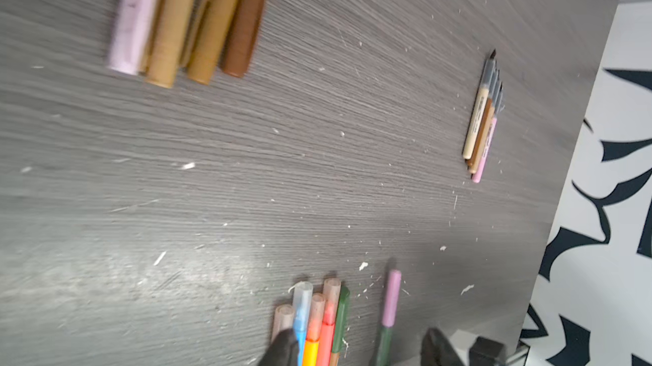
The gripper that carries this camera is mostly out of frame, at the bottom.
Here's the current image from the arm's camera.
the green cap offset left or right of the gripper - Left 0.9 cm.
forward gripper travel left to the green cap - 16.2 cm.
